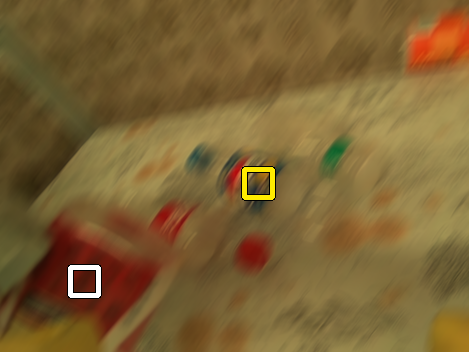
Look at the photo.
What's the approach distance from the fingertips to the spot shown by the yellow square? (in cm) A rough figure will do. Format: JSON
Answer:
{"estimate_cm": 24}
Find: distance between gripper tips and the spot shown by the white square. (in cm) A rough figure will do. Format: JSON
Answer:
{"estimate_cm": 9}
